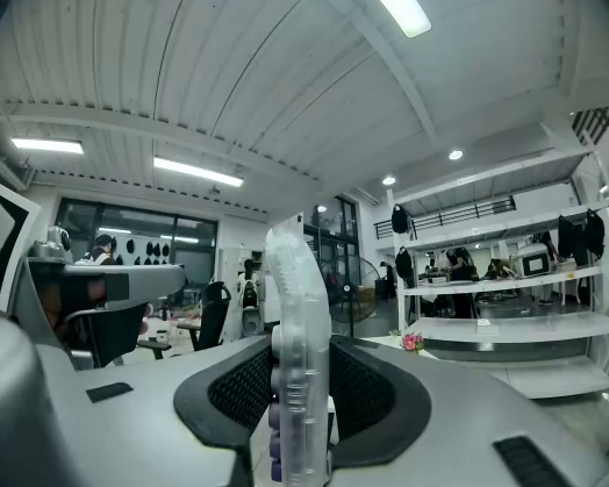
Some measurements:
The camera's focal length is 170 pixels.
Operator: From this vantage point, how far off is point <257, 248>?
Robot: 4173 mm, roughly.
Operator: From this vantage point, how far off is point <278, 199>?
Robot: 3661 mm, roughly.
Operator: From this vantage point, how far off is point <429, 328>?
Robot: 1313 mm, roughly.
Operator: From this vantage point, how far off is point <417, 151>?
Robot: 1896 mm, roughly.
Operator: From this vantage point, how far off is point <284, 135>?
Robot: 1982 mm, roughly.
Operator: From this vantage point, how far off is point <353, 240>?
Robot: 7289 mm, roughly.
